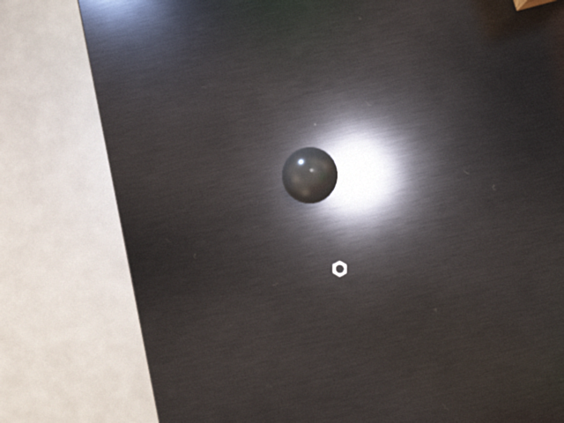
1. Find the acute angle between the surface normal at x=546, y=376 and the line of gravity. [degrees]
0
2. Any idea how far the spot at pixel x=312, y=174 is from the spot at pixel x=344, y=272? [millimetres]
78
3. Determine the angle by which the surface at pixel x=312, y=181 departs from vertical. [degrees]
67
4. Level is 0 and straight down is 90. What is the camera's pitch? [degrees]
85
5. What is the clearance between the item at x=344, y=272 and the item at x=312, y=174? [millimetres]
46
